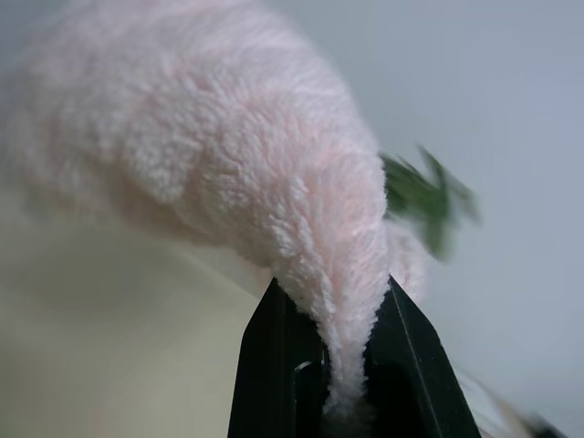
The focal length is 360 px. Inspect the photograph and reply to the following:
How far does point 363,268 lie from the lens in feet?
0.208

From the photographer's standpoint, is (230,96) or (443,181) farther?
(443,181)

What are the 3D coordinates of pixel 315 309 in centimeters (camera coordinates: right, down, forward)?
(0.4, 1.5, 6.2)

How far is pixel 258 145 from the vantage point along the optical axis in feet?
0.227

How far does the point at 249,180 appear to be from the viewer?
0.067m

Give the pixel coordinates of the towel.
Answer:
[229,155]

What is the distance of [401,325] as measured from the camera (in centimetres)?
6.2

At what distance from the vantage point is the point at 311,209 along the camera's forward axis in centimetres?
6.3

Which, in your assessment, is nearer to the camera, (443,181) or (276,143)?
(276,143)

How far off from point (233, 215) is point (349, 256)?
23mm

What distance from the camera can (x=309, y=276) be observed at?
0.204ft

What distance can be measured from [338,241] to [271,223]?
12mm

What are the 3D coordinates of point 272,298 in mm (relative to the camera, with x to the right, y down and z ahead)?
(-4, 14, 65)

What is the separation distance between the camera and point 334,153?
7.0 cm

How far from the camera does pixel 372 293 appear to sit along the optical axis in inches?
2.50

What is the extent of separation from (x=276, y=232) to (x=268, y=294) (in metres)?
0.012

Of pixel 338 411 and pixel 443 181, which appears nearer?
pixel 338 411

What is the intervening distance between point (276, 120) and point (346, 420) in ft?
0.185
